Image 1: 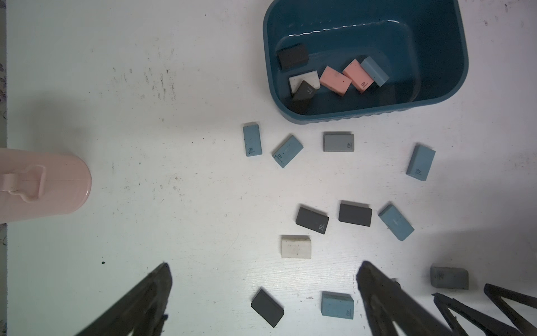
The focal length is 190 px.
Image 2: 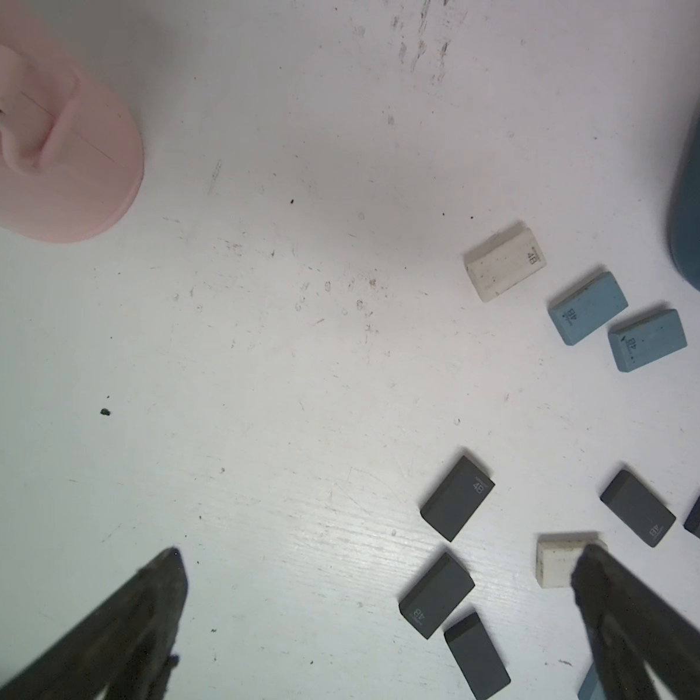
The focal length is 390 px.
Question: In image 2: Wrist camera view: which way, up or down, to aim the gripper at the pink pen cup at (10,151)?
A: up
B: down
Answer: A

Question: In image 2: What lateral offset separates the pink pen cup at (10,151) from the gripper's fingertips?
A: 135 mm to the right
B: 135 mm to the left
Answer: B

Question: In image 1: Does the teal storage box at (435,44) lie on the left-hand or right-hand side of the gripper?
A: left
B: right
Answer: B

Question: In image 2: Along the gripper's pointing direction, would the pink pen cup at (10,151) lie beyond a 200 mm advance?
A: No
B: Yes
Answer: A

